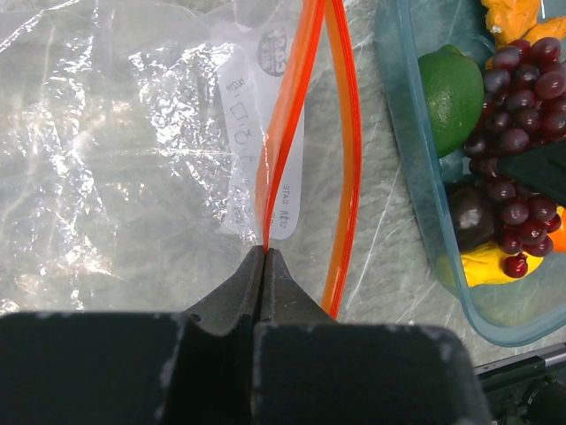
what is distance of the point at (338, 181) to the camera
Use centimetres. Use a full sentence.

The z-distance from the camera to the point at (338, 181) is 30.7 centimetres.

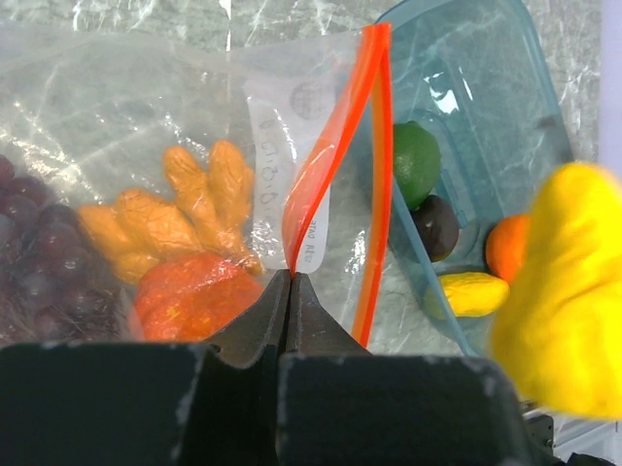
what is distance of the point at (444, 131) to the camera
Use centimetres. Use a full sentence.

The z-distance from the camera to the point at (444, 131) is 43.5 centimetres.

